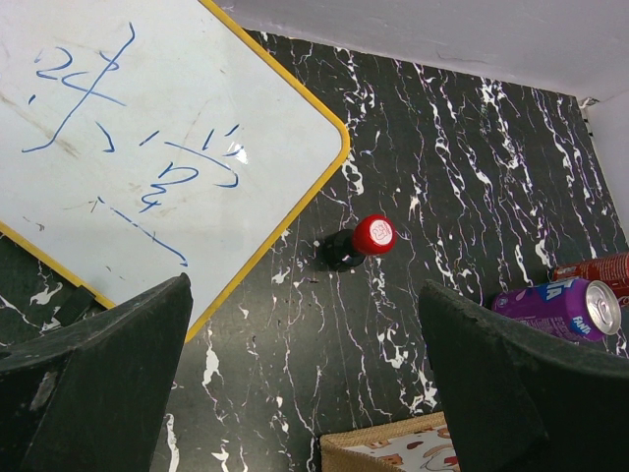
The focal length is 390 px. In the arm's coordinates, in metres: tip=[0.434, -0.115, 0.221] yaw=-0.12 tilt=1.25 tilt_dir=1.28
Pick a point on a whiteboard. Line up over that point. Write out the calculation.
Whiteboard: at (164, 149)
Where the gripper would land: (199, 332)
Offset right in the picture ≈ -0.051 m
Offset up in the picture ≈ 0.113 m
Picture right, in the arm's axes = (cos(yaw), sin(yaw)) = (cos(-0.12), sin(-0.12)) = (0.993, -0.120)
Picture up, in the arm's axes = (-sin(yaw), cos(yaw)) = (0.120, 0.993)
Move = offset right × picture right + offset up × picture up = -0.051 × (0.993, -0.120) + 0.113 × (0.120, 0.993) = (-0.037, 0.118) m
New position = tip + move = (0.434, -0.115) + (-0.037, 0.118) = (0.397, 0.003) m
Length of the move = √((-0.037)² + 0.118²) = 0.124 m
Lined up already (within 0.02 m)? 0.124 ≥ 0.02, so no
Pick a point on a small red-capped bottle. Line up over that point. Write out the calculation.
Small red-capped bottle: at (346, 248)
Where the gripper would land: (199, 332)
Offset right in the picture ≈ 0.125 m
Offset up in the picture ≈ 0.083 m
Picture right, in the arm's axes = (cos(yaw), sin(yaw)) = (cos(-0.12), sin(-0.12)) = (0.993, -0.120)
Picture up, in the arm's axes = (-sin(yaw), cos(yaw)) = (0.120, 0.993)
Move = offset right × picture right + offset up × picture up = 0.125 × (0.993, -0.120) + 0.083 × (0.120, 0.993) = (0.134, 0.067) m
New position = tip + move = (0.434, -0.115) + (0.134, 0.067) = (0.568, -0.048) m
Length of the move = √(0.134² + 0.067²) = 0.150 m
Lined up already (within 0.02 m)? 0.150 ≥ 0.02, so no
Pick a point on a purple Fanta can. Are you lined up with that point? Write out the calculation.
Purple Fanta can: at (571, 309)
Where the gripper would land: (199, 332)
Offset right in the picture ≈ 0.338 m
Offset up in the picture ≈ 0.029 m
Picture right, in the arm's axes = (cos(yaw), sin(yaw)) = (cos(-0.12), sin(-0.12)) = (0.993, -0.120)
Picture up, in the arm's axes = (-sin(yaw), cos(yaw)) = (0.120, 0.993)
Move = offset right × picture right + offset up × picture up = 0.338 × (0.993, -0.120) + 0.029 × (0.120, 0.993) = (0.339, -0.012) m
New position = tip + move = (0.434, -0.115) + (0.339, -0.012) = (0.773, -0.127) m
Length of the move = √(0.339² + (-0.012)²) = 0.339 m
Lined up (within 0.02 m)? 0.339 ≥ 0.02, so no
